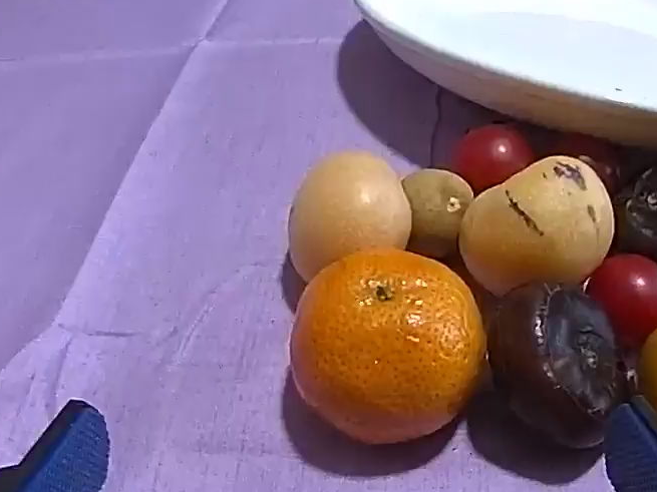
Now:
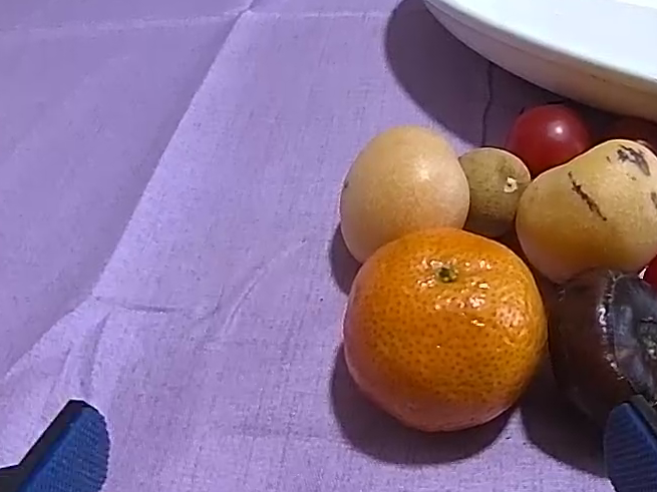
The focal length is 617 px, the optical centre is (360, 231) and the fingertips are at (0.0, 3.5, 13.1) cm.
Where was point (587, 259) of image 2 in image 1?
[524, 273]
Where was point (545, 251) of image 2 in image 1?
[485, 266]
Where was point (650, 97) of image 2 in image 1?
[592, 113]
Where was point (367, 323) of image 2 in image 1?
[308, 342]
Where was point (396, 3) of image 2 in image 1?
[349, 28]
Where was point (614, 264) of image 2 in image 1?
[551, 277]
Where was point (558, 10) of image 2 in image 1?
[505, 31]
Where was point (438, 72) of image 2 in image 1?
[388, 95]
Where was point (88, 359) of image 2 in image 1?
[52, 383]
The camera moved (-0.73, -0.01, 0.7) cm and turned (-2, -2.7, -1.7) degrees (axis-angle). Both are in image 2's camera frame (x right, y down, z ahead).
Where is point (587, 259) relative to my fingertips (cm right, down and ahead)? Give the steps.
Match in image 1: (524, 273)
Lens distortion: too large to triangulate
Estimated depth ≈ 15.5 cm
Right of the camera ≈ 6.0 cm
Down from the camera ≈ 0.7 cm
Offset = (right, down, depth) - fingertips = (6.0, 0.7, 15.5) - (0.0, 3.5, 13.1) = (6.0, -2.8, 2.4) cm
Between the fingers? no
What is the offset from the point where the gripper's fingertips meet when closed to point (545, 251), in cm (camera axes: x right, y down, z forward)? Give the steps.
Match in image 1: (485, 266)
Lens distortion: too large to triangulate
Estimated depth ≈ 16.2 cm
Right of the camera = (x - centre x) * depth / focal length = (545 - 360) * 16.2 / 617 = 4.9 cm
Down from the camera = (y - centre y) * depth / focal length = (251 - 231) * 16.2 / 617 = 0.5 cm
Offset = (right, down, depth) - fingertips = (4.9, 0.5, 16.2) - (0.0, 3.5, 13.1) = (4.9, -3.0, 3.1) cm
Between the fingers? no
